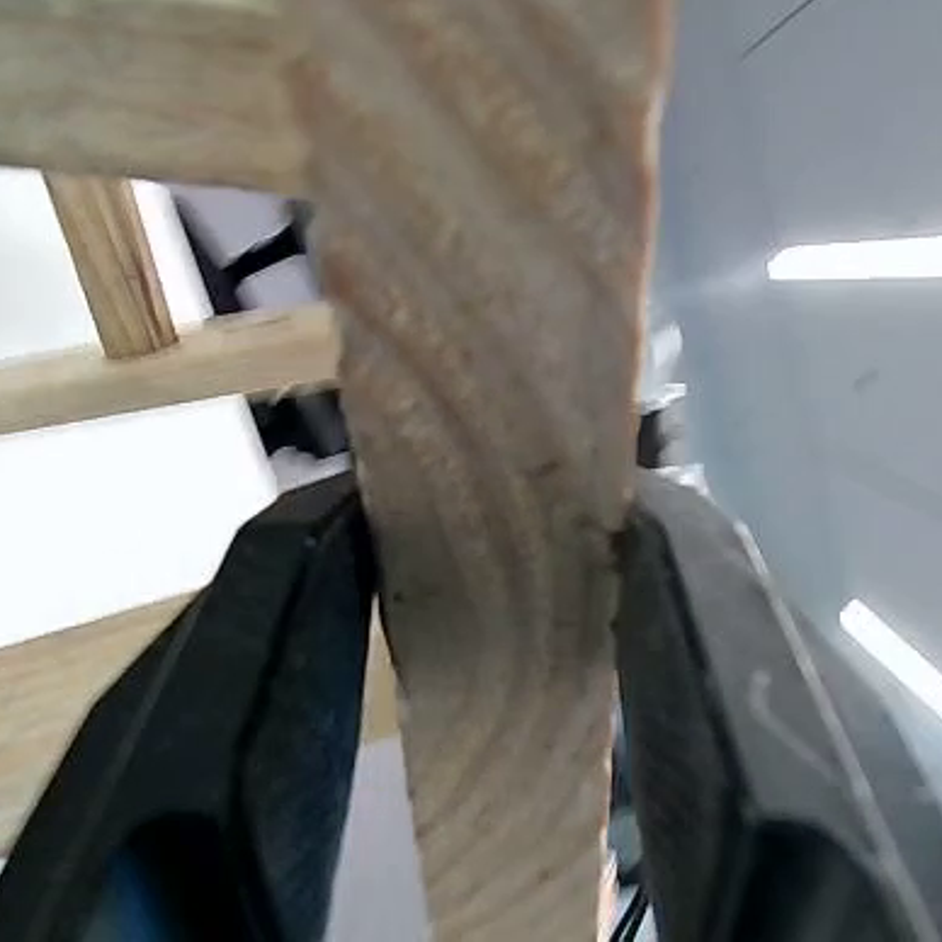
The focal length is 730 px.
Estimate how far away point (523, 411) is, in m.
0.07
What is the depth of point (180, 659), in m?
0.06
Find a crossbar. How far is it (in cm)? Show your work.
Pixel: (120, 260)
Opposite edges: (79, 271), (148, 248)
Apparent span = sqrt((148 - 79)^2 + (271 - 248)^2) = 73 px
Real span: about 2.2 cm
Distance from the camera = focal length * real span / apparent span = 730 * 2.2 / 73 = 22.0 cm
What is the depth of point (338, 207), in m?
0.07
